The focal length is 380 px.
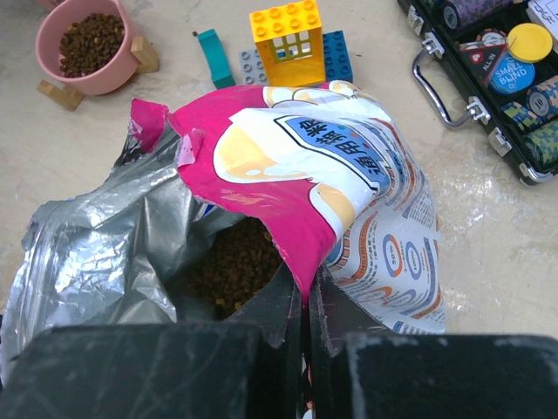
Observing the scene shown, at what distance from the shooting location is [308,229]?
4.57 inches

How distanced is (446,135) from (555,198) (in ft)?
0.453

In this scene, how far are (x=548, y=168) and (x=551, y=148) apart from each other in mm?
21

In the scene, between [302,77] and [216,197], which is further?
[302,77]

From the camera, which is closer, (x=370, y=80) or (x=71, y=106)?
(x=370, y=80)

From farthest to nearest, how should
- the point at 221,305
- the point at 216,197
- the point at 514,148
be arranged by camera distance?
the point at 514,148, the point at 221,305, the point at 216,197

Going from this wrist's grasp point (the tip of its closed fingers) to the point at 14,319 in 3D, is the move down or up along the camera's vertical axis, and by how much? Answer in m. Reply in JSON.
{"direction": "down", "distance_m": 0.031}

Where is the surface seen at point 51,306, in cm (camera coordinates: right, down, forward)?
(-12.5, 5.4, 21.8)

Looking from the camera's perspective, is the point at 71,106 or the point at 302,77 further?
the point at 71,106

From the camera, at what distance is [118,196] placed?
0.703 feet

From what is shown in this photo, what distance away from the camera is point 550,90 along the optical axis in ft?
1.241

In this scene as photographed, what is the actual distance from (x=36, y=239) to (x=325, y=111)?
0.590 feet

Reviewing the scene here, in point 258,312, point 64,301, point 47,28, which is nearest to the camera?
point 258,312

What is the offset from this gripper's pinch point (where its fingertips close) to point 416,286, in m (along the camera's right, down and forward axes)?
(0.072, 0.018, 0.071)

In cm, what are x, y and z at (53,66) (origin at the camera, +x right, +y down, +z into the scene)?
(-29.0, -18.4, 51.2)

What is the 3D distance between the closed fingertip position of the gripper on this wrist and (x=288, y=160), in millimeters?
49

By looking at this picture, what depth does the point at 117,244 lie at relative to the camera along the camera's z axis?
0.722 feet

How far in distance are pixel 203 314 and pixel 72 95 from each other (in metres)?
0.375

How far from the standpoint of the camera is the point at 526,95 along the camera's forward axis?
1.336 feet

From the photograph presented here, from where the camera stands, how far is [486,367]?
1.22 inches

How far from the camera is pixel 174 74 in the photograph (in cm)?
52.2

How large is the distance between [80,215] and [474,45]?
44.8cm

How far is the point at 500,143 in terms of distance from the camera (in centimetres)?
38.7

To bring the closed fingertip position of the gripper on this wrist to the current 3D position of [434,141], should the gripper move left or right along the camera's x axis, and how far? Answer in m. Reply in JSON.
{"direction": "right", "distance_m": 0.175}

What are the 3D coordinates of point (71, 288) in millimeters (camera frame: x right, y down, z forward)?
(-115, 44, 219)

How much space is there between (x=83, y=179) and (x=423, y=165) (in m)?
0.429

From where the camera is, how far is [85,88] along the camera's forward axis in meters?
0.499
